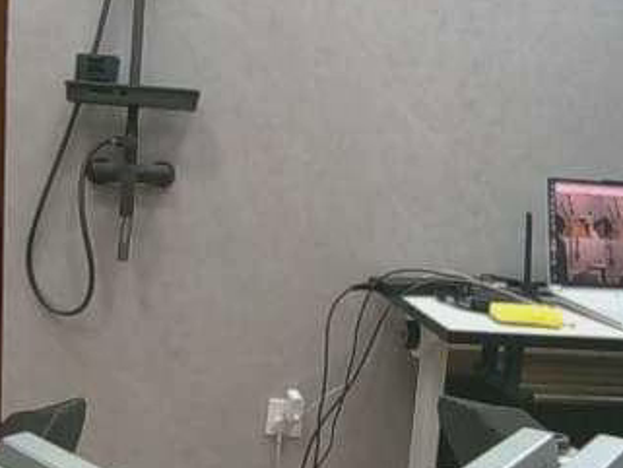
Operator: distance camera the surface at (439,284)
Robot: ~1.538 m.
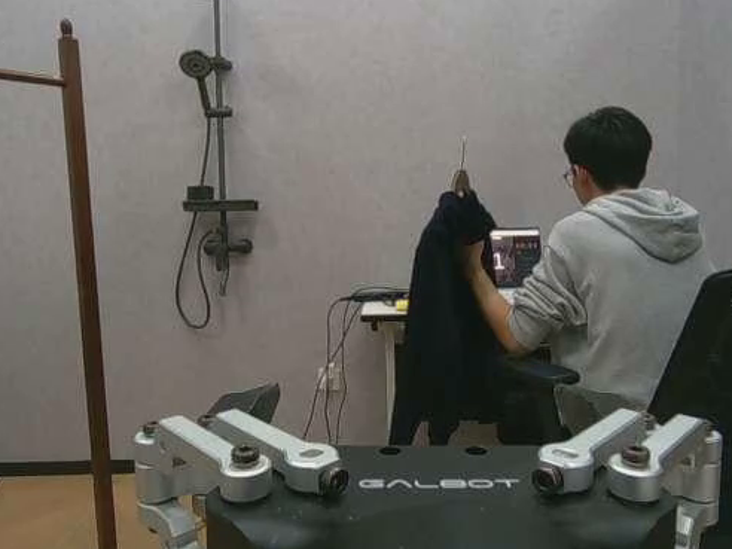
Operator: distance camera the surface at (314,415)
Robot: ~2.345 m.
